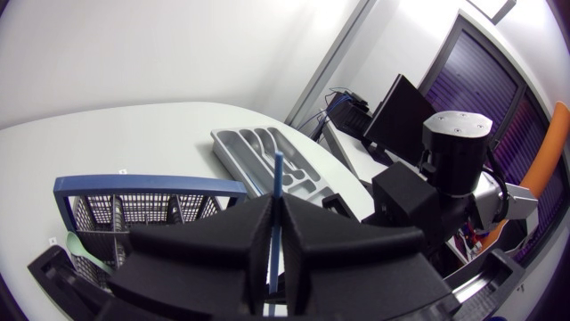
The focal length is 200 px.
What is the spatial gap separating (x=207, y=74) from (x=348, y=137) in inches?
38.89

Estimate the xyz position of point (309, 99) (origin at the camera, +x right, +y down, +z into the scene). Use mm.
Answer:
(153, -214, 913)

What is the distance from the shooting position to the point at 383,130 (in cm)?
111.9

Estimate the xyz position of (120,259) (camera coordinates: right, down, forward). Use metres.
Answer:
(-0.189, 0.138, 0.160)

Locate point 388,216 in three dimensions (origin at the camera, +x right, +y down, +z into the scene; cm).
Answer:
(7.9, 5.0, 12.0)

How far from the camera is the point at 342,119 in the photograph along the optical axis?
1.28 metres

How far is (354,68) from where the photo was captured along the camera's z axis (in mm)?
1800

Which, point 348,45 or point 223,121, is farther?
point 348,45

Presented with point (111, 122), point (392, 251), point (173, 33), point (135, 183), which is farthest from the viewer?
point (173, 33)

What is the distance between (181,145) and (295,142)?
48.6 cm

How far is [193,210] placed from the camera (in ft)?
1.06

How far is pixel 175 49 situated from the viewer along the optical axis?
20.99 inches

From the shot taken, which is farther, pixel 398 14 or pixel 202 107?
pixel 398 14

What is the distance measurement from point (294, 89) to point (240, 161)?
820mm

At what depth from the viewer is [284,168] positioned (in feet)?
2.13

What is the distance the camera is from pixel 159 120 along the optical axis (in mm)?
538

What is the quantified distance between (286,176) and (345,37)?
641 millimetres

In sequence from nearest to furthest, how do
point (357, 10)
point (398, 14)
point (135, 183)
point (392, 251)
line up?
1. point (392, 251)
2. point (135, 183)
3. point (357, 10)
4. point (398, 14)

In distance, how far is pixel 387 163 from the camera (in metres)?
1.29

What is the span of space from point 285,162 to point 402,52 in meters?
1.88

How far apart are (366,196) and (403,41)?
177.2 centimetres

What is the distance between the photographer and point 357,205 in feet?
2.29
